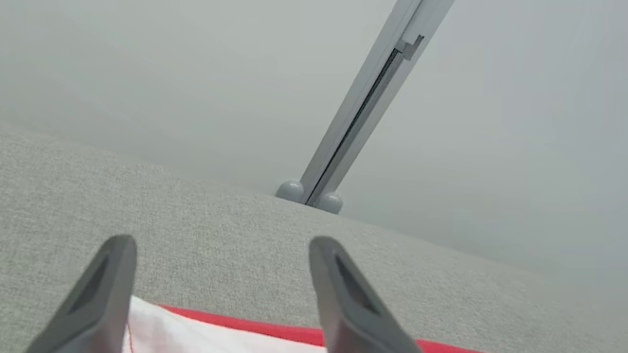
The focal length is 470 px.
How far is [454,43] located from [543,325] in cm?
39.8

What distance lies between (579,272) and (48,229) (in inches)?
39.11

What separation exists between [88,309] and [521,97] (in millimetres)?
759

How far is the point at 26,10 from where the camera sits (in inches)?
21.16

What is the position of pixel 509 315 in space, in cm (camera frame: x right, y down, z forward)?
(16.2, 11.8, 40.7)

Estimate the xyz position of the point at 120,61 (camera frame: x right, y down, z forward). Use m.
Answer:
(-0.254, -0.152, 0.593)

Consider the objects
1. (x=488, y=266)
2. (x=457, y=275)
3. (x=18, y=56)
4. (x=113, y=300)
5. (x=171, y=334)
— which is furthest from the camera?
(x=18, y=56)

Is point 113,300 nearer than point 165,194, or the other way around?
point 113,300

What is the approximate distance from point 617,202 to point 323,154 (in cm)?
54.5

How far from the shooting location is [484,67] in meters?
0.70

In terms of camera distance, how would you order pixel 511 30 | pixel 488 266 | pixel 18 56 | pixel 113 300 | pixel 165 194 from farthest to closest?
pixel 511 30
pixel 18 56
pixel 488 266
pixel 165 194
pixel 113 300

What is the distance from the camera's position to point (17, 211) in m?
0.25

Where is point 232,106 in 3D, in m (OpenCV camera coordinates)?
(-0.116, -0.099, 0.656)

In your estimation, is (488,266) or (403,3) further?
(403,3)

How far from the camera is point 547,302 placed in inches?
18.74

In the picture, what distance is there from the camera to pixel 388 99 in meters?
0.70

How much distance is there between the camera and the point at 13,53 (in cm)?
55.7

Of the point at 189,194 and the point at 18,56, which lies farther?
the point at 18,56

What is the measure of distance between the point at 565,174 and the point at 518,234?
0.13m

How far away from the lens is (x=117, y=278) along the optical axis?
0.277ft

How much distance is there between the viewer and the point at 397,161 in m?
0.76

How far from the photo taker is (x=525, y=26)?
68.4cm

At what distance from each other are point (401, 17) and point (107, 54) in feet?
1.26
